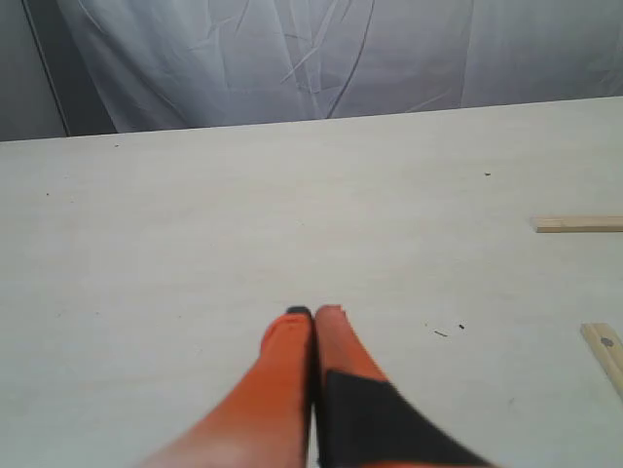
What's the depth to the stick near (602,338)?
Depth: 13.2 in.
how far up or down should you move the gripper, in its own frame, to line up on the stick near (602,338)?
Go 5.1 in down.
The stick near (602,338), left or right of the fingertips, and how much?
Roughly 7.9 in to the right.
